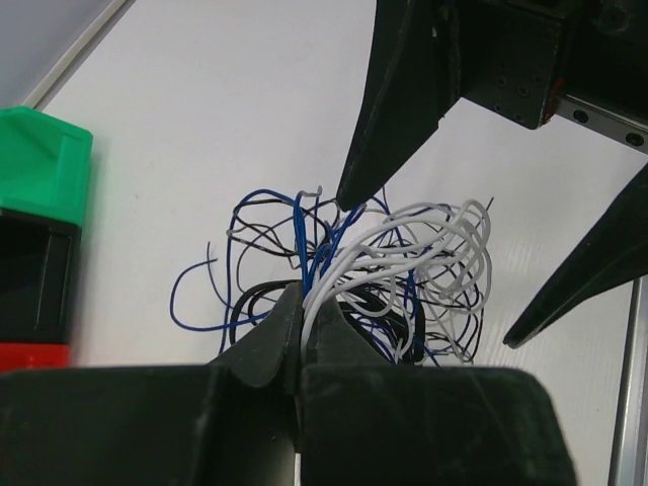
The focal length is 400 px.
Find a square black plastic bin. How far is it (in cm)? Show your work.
Pixel: (38, 247)
Endpoints: (36, 343), (40, 217)
Apparent size = √((40 − 36)² + (343 − 217)²) = 126 px
Physical size ≈ 11.8 cm
Distance from the camera = focal length × physical size ÷ apparent size = 400 × 11.8 ÷ 126 = 37.5 cm
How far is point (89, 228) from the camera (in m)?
0.429
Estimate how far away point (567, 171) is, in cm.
41.4
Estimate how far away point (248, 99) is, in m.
0.487
